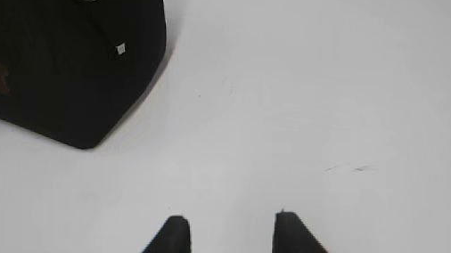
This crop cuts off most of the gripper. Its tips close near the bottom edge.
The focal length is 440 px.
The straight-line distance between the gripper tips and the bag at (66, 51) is 274 millimetres.
